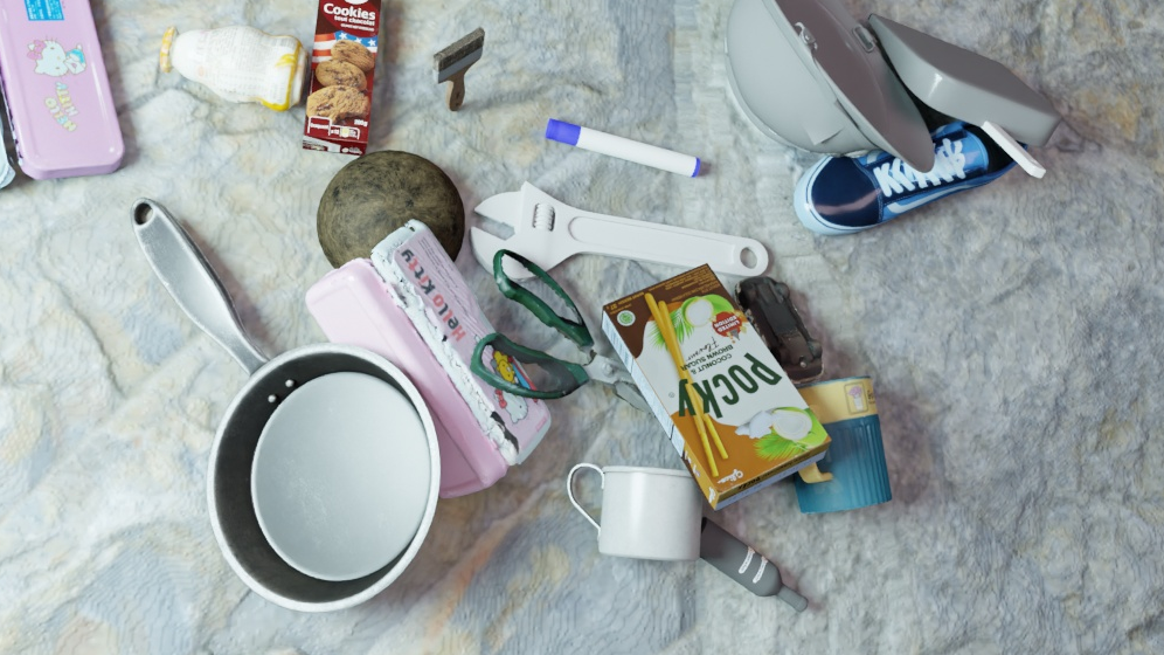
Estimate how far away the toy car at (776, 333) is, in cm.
94.4
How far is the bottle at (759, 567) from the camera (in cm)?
89.2
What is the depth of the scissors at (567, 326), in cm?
88.8
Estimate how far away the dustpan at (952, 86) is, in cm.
99.5
